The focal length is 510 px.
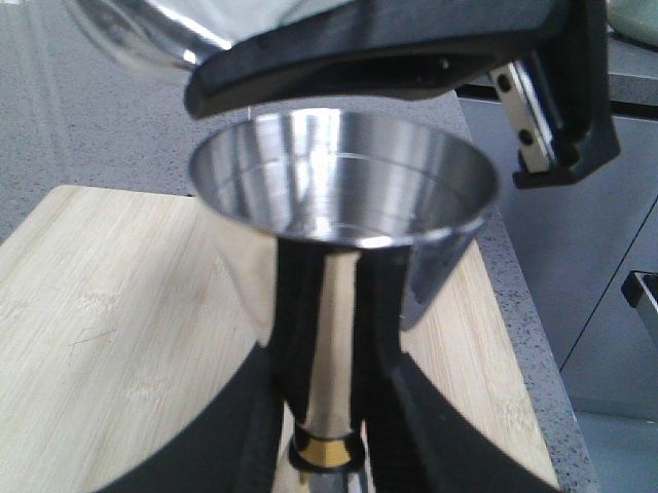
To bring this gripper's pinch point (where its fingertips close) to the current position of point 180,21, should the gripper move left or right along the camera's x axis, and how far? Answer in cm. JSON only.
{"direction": "left", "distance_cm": 2.9}

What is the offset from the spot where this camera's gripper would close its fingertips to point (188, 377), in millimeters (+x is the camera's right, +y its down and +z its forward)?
(-62, 35, 111)

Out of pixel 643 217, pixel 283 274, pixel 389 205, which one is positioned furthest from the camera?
pixel 643 217

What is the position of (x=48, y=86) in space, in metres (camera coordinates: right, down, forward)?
(-0.278, -0.138, 0.506)

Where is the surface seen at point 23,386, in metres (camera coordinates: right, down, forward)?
(-0.129, 0.068, 0.216)

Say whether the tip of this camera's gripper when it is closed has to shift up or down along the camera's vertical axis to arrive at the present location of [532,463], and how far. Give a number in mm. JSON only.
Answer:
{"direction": "down", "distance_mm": 64}

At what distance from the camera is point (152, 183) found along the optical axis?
0.384m

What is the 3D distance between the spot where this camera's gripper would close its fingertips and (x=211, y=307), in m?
0.158

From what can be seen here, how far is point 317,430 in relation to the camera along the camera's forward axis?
9.8cm

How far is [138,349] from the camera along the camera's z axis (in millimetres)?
237

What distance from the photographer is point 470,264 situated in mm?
308

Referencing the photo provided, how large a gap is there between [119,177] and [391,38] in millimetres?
336

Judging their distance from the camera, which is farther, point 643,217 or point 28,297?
point 643,217

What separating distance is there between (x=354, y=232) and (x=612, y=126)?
2.99 inches

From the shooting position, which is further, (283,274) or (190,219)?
(190,219)

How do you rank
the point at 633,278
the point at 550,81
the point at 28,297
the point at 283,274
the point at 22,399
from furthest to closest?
the point at 633,278 → the point at 28,297 → the point at 22,399 → the point at 550,81 → the point at 283,274

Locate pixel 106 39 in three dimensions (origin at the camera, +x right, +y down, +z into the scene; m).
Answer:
(-0.045, -0.038, 0.104)

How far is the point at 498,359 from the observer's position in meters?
0.250

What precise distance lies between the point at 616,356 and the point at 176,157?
1.085 m

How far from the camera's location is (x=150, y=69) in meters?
0.107

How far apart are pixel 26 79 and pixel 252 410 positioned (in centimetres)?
55.2

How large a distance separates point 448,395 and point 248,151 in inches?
7.01

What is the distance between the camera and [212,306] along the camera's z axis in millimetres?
263

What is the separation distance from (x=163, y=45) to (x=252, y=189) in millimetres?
37

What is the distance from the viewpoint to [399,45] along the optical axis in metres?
0.098

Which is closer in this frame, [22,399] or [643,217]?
[22,399]

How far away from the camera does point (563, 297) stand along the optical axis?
102.0 centimetres
